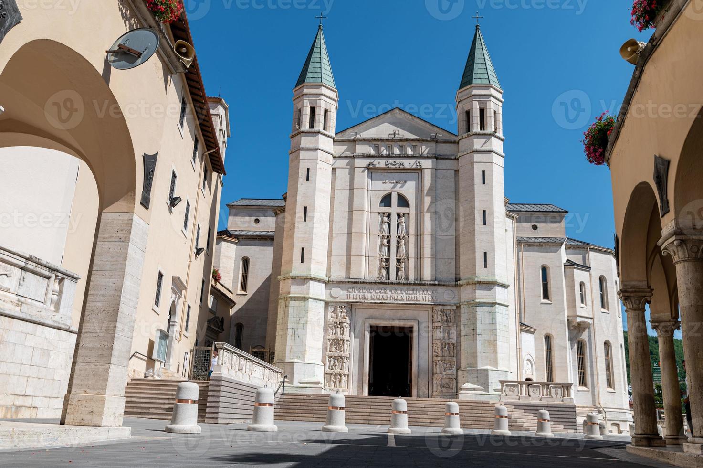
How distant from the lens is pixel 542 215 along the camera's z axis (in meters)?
47.9

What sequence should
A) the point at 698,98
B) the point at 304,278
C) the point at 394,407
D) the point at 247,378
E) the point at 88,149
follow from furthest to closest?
the point at 304,278 → the point at 247,378 → the point at 394,407 → the point at 88,149 → the point at 698,98

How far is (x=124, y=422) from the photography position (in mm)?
15375

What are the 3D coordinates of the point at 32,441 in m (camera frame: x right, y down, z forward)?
(-4.28, 2.78, 8.05)

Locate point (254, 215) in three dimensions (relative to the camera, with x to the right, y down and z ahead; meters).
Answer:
(-8.06, -1.52, 49.66)

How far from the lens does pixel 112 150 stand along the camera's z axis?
11000 mm

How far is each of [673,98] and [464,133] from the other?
968 inches

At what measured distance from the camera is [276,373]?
91.1 feet

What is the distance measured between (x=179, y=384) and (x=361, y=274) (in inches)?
772

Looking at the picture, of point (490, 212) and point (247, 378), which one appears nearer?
point (247, 378)

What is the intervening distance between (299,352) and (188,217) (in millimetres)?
8837

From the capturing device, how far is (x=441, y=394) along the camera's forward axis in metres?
30.7

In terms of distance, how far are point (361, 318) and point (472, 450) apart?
20402 millimetres

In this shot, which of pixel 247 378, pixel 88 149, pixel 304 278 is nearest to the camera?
pixel 88 149

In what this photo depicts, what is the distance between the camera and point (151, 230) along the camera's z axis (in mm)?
20797

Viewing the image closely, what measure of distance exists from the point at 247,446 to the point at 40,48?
7045 millimetres

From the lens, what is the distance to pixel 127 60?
10.3 metres

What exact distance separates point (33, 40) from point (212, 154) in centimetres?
2416

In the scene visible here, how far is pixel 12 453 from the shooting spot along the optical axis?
7195 millimetres

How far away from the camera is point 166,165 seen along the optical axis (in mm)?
21562

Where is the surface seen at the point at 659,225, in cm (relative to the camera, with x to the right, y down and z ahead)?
(694, -20, 1353)

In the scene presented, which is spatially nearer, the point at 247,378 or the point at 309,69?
the point at 247,378

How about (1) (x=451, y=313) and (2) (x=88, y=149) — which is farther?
(1) (x=451, y=313)
